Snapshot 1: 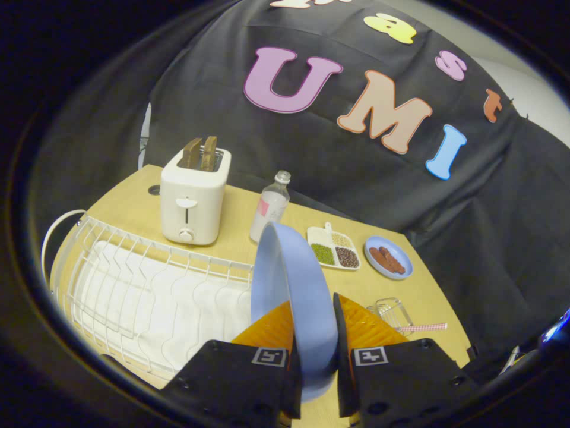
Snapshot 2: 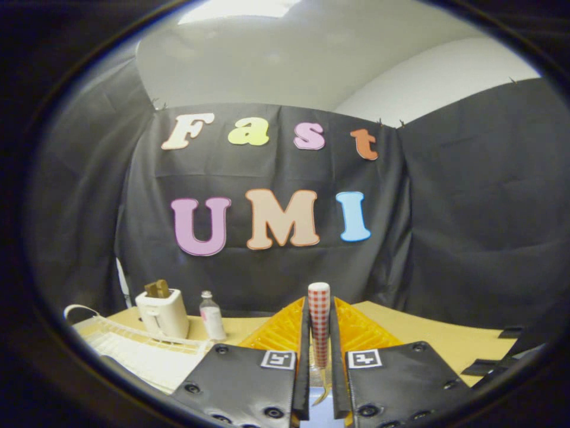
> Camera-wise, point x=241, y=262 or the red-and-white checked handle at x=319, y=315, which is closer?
red-and-white checked handle at x=319, y=315
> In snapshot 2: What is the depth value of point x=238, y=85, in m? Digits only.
1.754
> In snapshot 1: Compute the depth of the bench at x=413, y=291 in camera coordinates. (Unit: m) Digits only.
0.457
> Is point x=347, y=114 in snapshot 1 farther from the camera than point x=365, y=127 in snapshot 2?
no
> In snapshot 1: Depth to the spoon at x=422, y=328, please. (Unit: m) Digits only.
0.205
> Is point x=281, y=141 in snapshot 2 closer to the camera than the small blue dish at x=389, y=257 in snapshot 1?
no
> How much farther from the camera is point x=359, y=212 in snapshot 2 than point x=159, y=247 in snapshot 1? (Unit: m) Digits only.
0.779
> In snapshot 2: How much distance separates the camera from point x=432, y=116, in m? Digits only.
0.888
